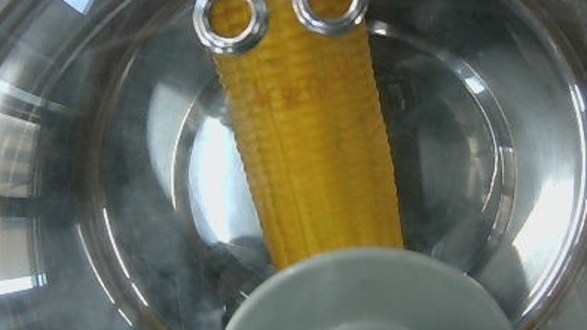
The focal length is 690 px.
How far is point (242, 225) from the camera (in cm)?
28.0
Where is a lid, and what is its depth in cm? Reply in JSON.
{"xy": [584, 110], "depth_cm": 23.3}
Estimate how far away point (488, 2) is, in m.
0.23
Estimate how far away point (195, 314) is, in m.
0.27
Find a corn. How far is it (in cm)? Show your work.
Pixel: (300, 92)
Edges: (233, 116), (376, 89)
Size in pixels = sqrt((376 - 233)^2 + (116 - 89)^2) = 146 px
Actual size ≈ 4.7 cm
Depth = focal length * actual size / size in pixels = 690 * 4.7 / 146 = 22.2 cm
